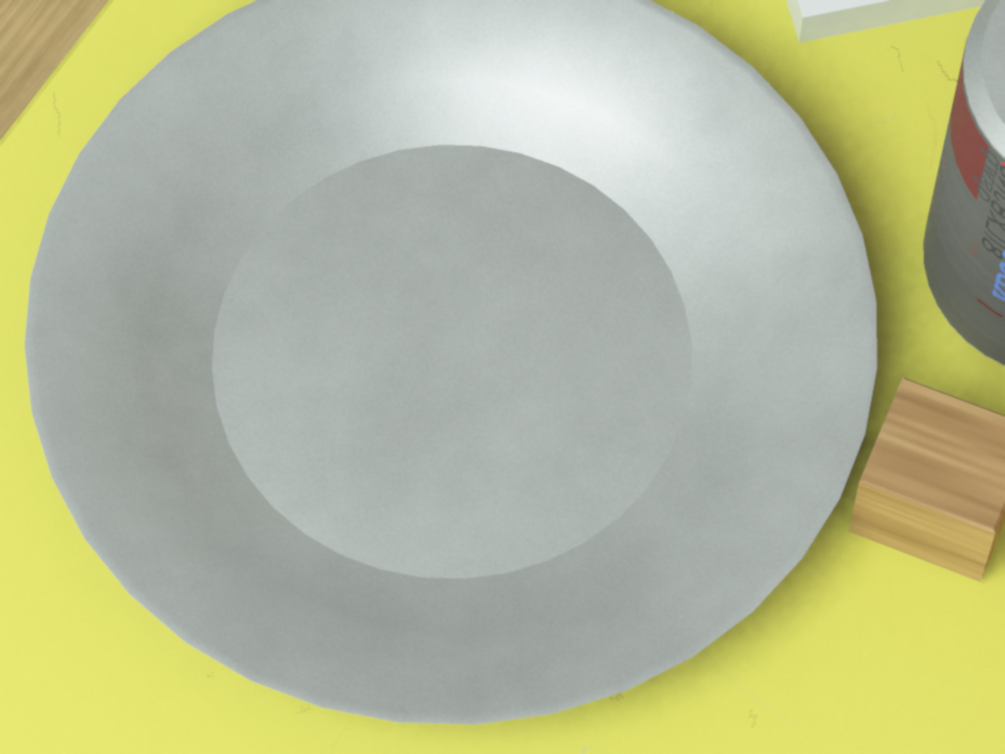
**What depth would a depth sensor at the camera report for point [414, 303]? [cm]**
about 106.6 centimeters

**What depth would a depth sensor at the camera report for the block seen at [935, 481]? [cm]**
about 101.1 centimeters

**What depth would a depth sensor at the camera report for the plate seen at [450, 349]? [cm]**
about 106.0 centimeters

